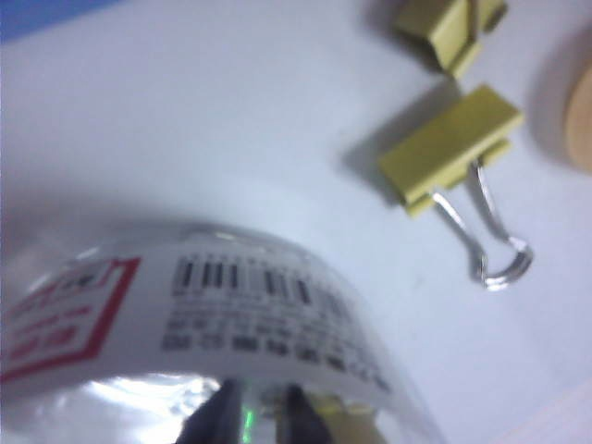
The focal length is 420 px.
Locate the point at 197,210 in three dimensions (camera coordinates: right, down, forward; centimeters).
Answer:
(-2.2, -0.3, 8.7)

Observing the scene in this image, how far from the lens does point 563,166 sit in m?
0.097

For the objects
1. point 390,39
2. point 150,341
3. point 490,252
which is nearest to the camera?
point 150,341

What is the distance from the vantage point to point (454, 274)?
0.342 feet

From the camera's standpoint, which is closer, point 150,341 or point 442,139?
point 150,341

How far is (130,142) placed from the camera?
80 mm

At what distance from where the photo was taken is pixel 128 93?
0.077 m

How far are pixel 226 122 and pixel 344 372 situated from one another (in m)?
0.050

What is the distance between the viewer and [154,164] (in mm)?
82

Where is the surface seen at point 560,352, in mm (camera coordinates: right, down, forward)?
(73, 37, 121)

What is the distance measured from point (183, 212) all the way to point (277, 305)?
31 mm

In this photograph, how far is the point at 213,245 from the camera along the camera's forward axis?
0.268 feet

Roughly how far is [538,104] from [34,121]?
0.100 meters

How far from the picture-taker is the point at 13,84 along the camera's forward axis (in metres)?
0.073

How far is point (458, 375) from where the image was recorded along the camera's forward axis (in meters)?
0.118

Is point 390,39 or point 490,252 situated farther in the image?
point 490,252

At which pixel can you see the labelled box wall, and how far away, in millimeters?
(232,288), 70 millimeters

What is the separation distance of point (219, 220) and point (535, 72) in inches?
2.86
